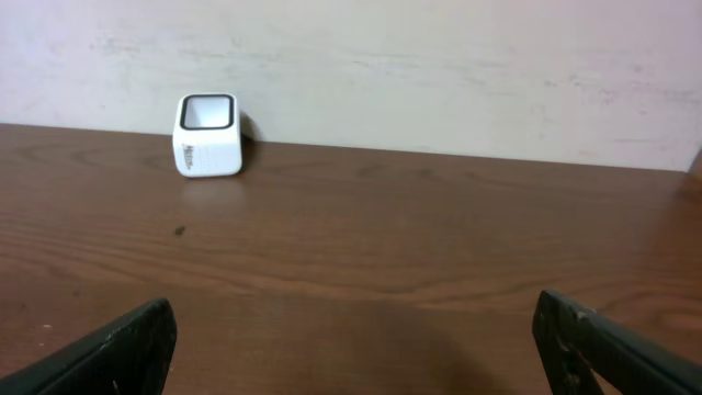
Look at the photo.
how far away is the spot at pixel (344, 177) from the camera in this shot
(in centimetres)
51.8 cm

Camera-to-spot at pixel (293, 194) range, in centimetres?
46.8 cm

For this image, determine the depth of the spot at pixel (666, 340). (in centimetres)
29.5 cm

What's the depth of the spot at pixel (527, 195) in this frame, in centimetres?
49.7 cm

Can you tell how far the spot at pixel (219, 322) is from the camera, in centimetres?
29.1 cm

